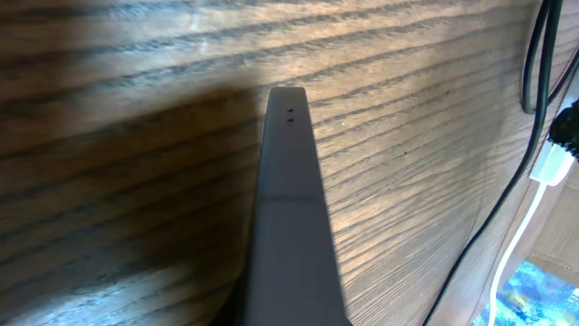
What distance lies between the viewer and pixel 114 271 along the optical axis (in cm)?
7.6

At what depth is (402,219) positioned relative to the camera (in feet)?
0.59

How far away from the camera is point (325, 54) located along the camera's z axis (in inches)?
3.66

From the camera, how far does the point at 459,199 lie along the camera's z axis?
23.2 cm

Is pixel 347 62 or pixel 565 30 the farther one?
pixel 565 30

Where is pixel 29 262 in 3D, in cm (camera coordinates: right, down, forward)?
(-5.5, 2.1, 6.3)

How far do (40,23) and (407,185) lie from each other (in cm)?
15.9

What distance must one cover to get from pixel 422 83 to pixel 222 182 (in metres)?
0.10

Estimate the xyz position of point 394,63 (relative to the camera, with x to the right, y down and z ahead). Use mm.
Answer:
(40, -38, 116)

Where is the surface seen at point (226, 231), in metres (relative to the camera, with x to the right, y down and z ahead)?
(-0.020, 0.021, 0.095)

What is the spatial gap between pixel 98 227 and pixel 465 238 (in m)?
0.31

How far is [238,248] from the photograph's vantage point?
0.10m

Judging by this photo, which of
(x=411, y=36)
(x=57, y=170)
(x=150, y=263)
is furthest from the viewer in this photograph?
(x=411, y=36)

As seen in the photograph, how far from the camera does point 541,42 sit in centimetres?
20.3

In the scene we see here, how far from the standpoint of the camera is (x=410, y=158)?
154 millimetres

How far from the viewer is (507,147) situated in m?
0.26

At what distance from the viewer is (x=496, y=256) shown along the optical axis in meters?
0.45

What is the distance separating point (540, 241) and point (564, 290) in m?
0.12

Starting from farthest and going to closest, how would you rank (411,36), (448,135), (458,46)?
(448,135)
(458,46)
(411,36)

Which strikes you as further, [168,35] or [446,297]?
[446,297]

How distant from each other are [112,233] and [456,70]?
16.0 centimetres

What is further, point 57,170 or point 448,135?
point 448,135

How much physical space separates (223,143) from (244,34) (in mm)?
28
